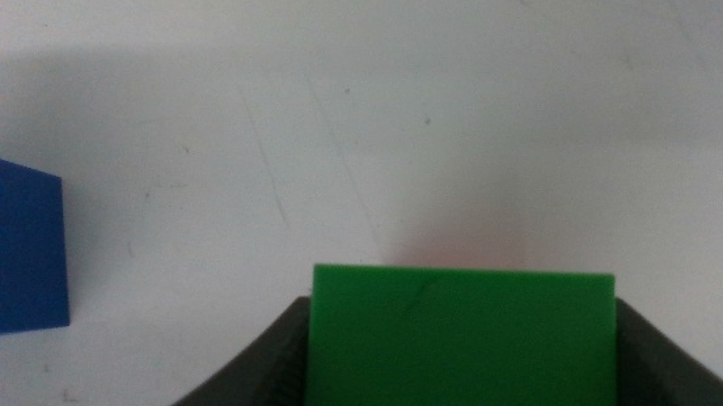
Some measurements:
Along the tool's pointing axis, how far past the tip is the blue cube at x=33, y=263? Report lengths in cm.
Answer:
5.5
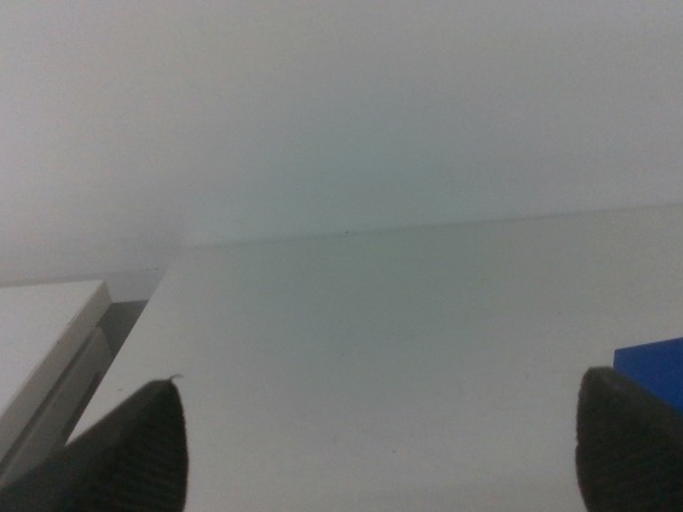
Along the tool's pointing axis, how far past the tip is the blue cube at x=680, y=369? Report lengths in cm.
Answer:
19.1
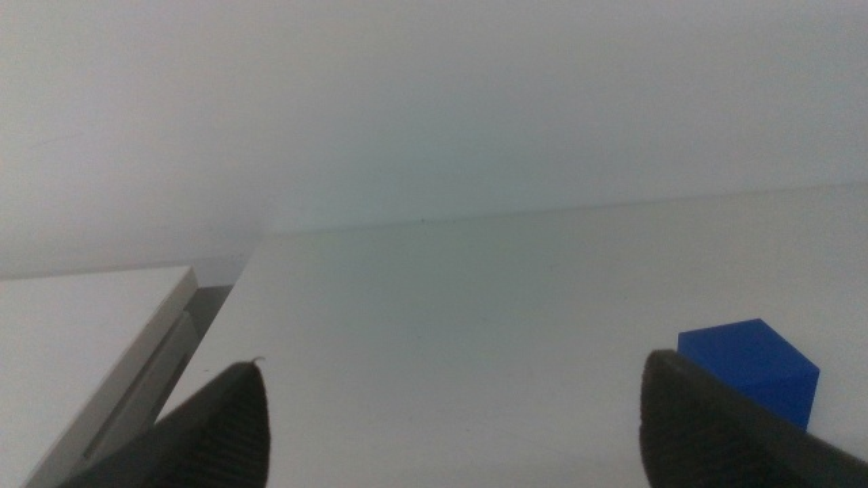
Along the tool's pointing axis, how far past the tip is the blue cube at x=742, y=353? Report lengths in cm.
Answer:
18.9
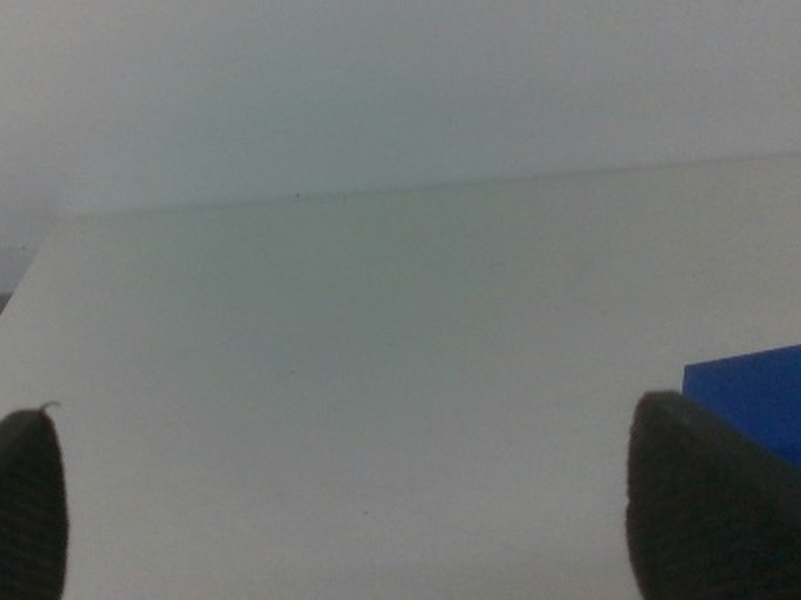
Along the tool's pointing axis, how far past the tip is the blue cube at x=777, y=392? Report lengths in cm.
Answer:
19.2
